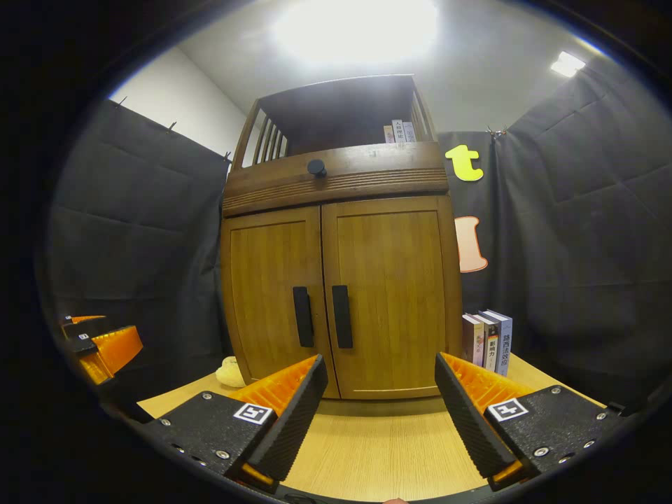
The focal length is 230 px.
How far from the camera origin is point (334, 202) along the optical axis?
0.478 metres

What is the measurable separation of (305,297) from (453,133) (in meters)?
1.420

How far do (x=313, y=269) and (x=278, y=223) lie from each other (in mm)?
146

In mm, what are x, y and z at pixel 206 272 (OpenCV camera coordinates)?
(-717, 119, 1092)

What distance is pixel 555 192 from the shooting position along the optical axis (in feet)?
1.735

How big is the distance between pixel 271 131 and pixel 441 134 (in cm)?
105.2

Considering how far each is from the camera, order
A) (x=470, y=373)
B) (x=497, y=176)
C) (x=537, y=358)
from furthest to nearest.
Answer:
1. (x=497, y=176)
2. (x=537, y=358)
3. (x=470, y=373)

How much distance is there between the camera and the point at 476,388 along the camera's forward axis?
8.0 centimetres

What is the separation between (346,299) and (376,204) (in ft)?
0.738

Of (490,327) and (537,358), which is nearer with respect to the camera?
(490,327)

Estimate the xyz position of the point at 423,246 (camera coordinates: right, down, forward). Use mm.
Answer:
(170, -14, 416)

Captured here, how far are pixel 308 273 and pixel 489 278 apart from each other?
97.0cm

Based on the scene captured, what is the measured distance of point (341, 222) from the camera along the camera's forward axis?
0.461 metres

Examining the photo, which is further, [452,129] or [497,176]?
[452,129]

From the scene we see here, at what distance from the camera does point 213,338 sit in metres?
1.012

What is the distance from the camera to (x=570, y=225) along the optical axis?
0.463 metres

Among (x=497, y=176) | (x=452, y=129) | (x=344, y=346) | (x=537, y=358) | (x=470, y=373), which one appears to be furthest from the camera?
(x=452, y=129)

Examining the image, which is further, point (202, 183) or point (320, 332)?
point (202, 183)

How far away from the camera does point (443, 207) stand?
0.410 metres

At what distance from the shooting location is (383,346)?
42.3cm

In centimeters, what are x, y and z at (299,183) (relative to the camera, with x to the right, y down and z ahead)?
(-8.9, -17.8, 49.5)

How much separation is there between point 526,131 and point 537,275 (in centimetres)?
80.6

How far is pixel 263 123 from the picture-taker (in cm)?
69.8
